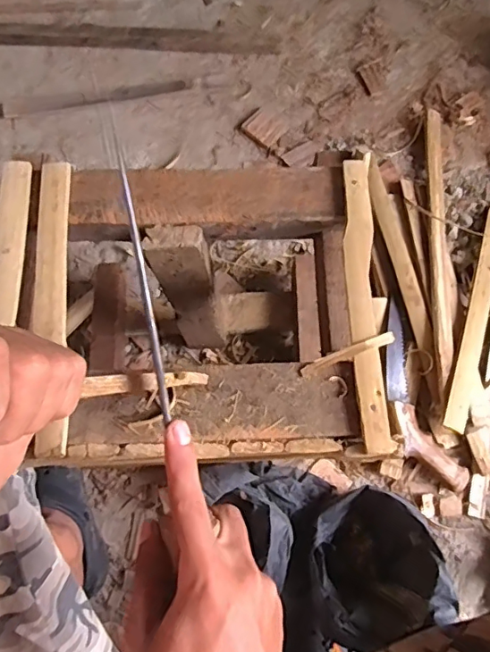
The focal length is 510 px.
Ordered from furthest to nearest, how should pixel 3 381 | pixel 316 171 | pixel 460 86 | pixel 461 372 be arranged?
pixel 460 86 → pixel 461 372 → pixel 316 171 → pixel 3 381

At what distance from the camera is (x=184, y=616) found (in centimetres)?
26.6

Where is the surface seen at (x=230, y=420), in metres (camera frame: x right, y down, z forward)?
(-0.012, 0.075, 0.410)

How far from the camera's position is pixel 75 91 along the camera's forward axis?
2.944 ft

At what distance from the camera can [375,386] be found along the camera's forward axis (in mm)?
408

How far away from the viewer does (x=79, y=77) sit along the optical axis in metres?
0.908

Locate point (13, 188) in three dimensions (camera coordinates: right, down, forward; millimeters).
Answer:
(-204, -122, 453)

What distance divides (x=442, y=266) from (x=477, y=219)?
12.0 centimetres

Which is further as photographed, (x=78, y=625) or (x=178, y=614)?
(x=78, y=625)

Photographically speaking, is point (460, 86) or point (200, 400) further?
point (460, 86)

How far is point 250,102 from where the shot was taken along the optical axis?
89.1 cm

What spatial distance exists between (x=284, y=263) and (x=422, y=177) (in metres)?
0.269

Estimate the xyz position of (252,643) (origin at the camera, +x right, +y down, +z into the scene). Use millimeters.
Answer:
(4, 167, 270)

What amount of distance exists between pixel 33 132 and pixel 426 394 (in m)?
0.772

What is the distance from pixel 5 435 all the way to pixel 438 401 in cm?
65.0

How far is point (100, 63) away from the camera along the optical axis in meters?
0.911

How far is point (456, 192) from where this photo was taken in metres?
0.852

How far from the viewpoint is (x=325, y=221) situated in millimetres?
466

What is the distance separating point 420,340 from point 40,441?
1.842 ft

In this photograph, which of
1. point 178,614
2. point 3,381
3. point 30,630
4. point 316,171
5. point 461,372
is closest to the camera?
point 3,381

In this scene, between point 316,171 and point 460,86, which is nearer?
point 316,171

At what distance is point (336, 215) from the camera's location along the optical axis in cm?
46.5

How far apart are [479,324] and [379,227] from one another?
0.697ft
